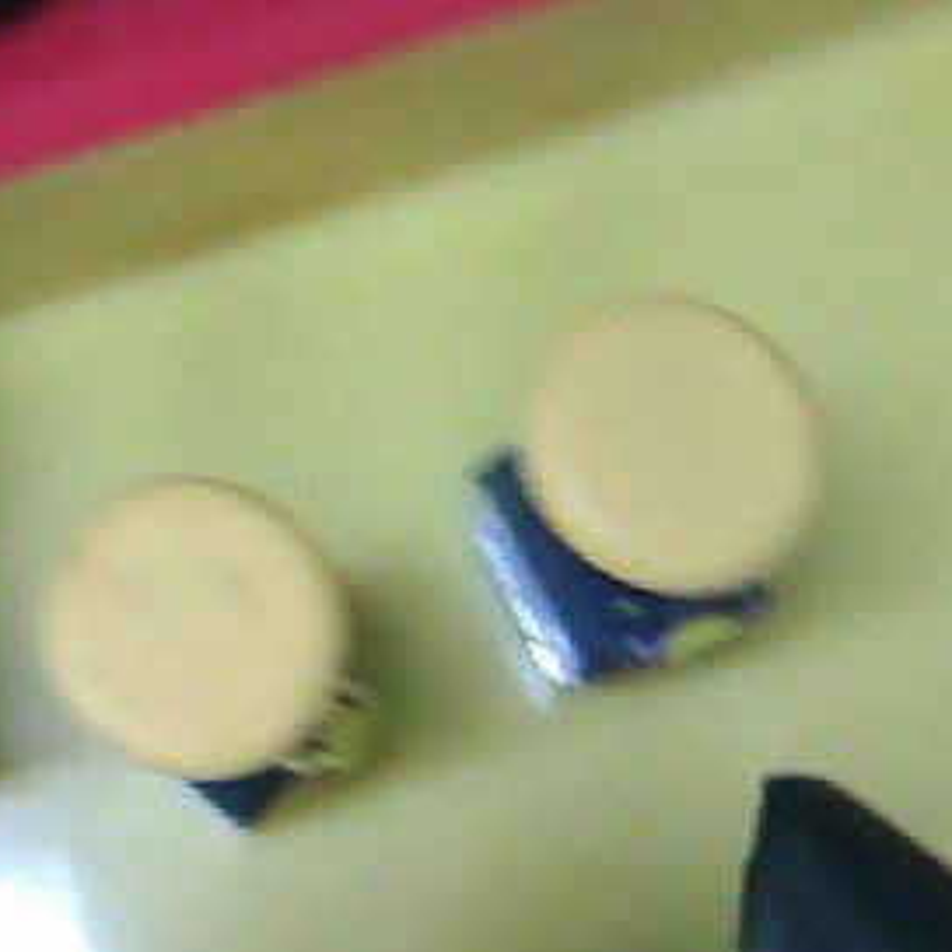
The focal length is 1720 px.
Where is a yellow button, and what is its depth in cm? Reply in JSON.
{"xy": [670, 456], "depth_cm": 22.1}
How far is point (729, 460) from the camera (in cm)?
22.1
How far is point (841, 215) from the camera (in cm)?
30.9
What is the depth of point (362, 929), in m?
0.28
